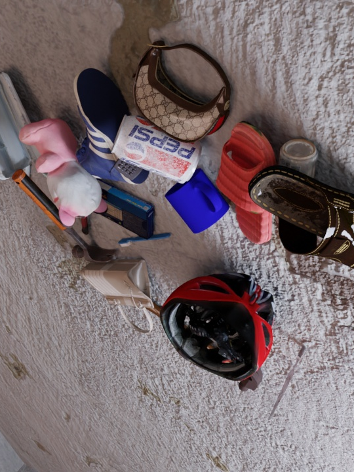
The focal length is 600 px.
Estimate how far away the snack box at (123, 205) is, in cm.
124.9
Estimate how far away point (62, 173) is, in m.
1.134
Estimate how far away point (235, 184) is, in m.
0.928
